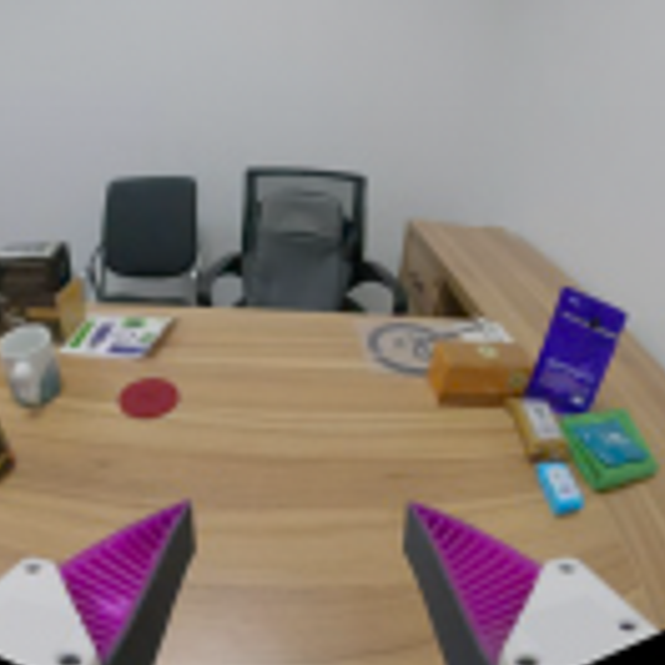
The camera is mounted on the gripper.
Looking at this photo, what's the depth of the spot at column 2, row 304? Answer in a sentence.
The spot at column 2, row 304 has a depth from the camera of 0.63 meters.

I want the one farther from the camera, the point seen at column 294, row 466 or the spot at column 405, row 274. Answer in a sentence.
For the point seen at column 294, row 466 versus the spot at column 405, row 274, the deeper object is the spot at column 405, row 274.

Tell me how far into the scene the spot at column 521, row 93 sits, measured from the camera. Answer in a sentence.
By my estimate, the spot at column 521, row 93 is 1.48 meters from the camera.

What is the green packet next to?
The green packet is next to a small blue and white packet.

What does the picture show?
A gripper with magenta ridged pads is over a wooden desk holding various small items, with two dark chairs behind it.

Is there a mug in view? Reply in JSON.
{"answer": "yes"}

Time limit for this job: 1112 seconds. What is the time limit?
1112 seconds

